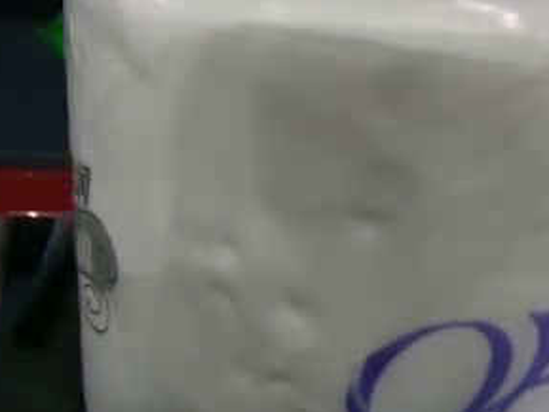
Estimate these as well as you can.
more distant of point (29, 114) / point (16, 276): point (16, 276)
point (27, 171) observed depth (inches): 16.7
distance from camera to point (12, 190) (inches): 17.0
